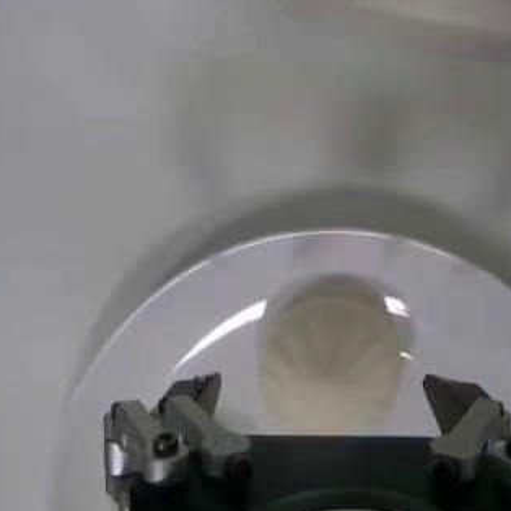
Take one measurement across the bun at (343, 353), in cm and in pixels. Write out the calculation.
Real size ≈ 8.8 cm
Opposite edges: (257, 353), (409, 353)
Size in pixels = 409 - 257 = 152 px
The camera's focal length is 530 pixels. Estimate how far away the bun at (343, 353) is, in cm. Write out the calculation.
Distance from the camera = focal length × real size / size in pixels = 530 × 8.8 / 152 = 30.7 cm
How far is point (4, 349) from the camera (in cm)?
31.8
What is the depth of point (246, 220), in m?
0.316
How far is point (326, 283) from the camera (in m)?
0.299
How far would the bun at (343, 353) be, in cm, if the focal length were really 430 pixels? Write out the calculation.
Distance from the camera = focal length × real size / size in pixels = 430 × 8.8 / 152 = 24.9 cm
